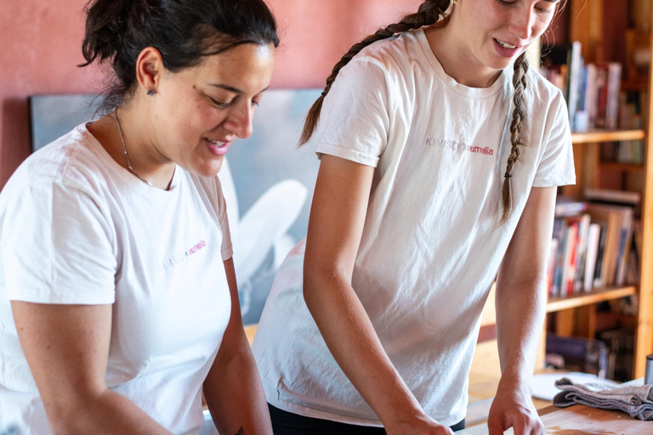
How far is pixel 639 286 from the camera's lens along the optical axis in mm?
3264

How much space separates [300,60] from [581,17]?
1.48m

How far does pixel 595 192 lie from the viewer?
3.38 meters

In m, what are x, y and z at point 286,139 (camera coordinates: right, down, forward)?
(-0.14, -0.27, 2.51)

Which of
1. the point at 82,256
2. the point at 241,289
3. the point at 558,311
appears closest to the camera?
the point at 82,256

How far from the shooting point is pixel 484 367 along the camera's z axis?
9.69 ft

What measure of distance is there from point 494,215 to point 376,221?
0.23m

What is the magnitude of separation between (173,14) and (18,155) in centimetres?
131

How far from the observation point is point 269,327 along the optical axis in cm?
134

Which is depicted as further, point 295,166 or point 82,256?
point 295,166

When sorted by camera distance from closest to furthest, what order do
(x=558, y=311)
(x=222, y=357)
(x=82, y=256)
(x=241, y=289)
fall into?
(x=82, y=256), (x=222, y=357), (x=241, y=289), (x=558, y=311)

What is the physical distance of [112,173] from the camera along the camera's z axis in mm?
963

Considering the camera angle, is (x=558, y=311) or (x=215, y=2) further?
(x=558, y=311)

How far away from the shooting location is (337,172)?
3.65ft

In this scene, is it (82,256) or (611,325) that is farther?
(611,325)

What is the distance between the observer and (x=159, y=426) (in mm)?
968

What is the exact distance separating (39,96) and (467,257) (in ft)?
4.48

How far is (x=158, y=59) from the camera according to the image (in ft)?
3.12

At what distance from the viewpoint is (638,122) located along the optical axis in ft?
10.8

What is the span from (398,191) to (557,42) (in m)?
2.38

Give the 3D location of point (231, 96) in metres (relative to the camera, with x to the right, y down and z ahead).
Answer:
(-0.13, -0.16, 0.96)

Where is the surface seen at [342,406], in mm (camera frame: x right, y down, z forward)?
(28, 332, 1271)

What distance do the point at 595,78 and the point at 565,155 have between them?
80.7 inches
